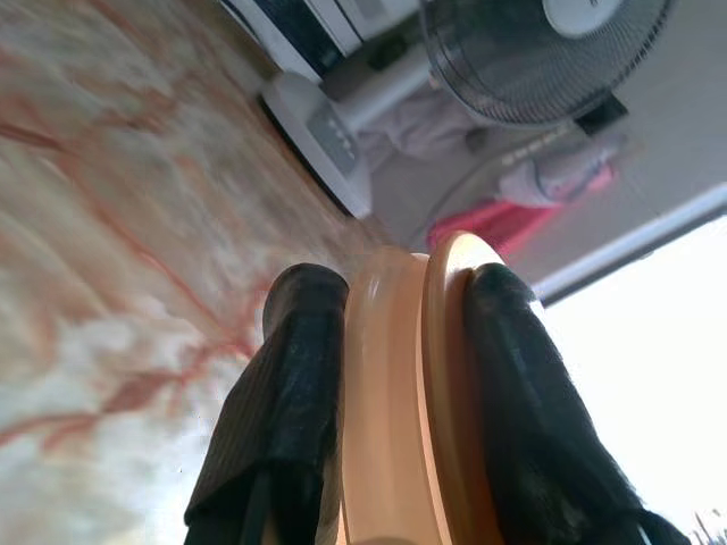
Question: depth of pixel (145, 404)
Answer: 8.4 inches

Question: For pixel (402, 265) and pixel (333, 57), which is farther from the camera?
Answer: pixel (333, 57)

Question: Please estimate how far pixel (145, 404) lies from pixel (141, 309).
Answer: 2.1 inches

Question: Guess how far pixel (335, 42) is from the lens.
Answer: 41.8 inches

